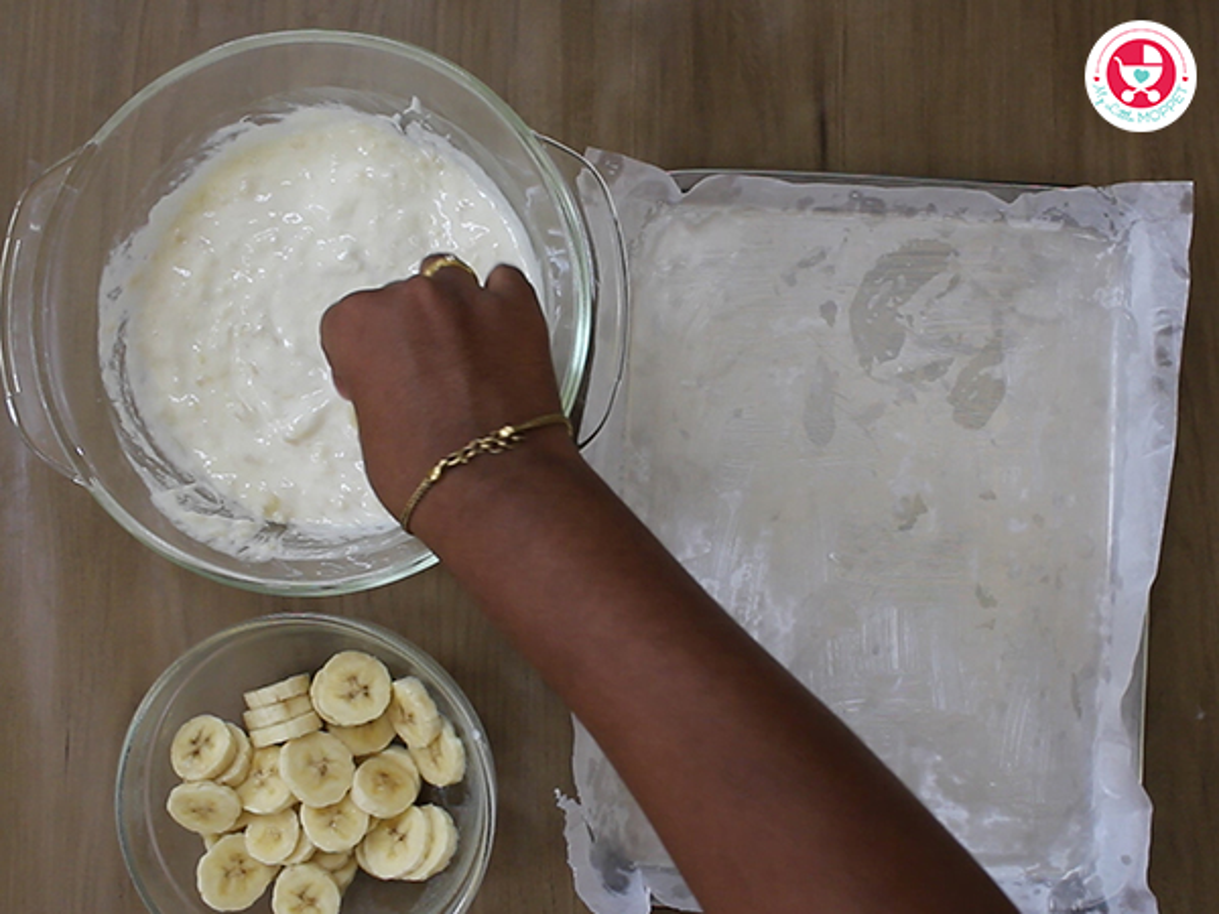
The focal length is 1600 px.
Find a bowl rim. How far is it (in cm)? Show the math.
Pixel: (578, 277)
Opposite edges: (232, 585), (443, 57)
Span in pixels = sqrt((443 - 232)^2 + (585 - 57)^2) = 569 px
True span: about 21.3 cm
Distance = focal length * true span / span in pixels = 1600 * 21.3 / 569 = 59.9 cm
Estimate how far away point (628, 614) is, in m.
0.486
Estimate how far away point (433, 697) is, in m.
0.679
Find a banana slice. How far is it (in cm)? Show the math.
Pixel: (350, 689)
Opposite edges: (313, 703), (389, 673)
Span in pixels = sqrt((389 - 313)^2 + (703 - 673)^2) = 82 px
True span: about 3.4 cm
Distance = focal length * true span / span in pixels = 1600 * 3.4 / 82 = 66.3 cm
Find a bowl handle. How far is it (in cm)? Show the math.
Pixel: (604, 297)
Opposite edges: (580, 155), (604, 427)
Span in pixels = sqrt((604 - 580)^2 + (427 - 155)^2) = 273 px
True span: about 10.5 cm
Distance = focal length * true span / span in pixels = 1600 * 10.5 / 273 = 61.5 cm
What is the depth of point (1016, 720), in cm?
69.7
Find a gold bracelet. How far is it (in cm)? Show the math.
Pixel: (478, 449)
Opposite edges: (403, 510), (561, 413)
Span in pixels = sqrt((561 - 403)^2 + (510 - 413)^2) = 185 px
True span: about 5.9 cm
Distance = focal length * true span / span in pixels = 1600 * 5.9 / 185 = 51.0 cm
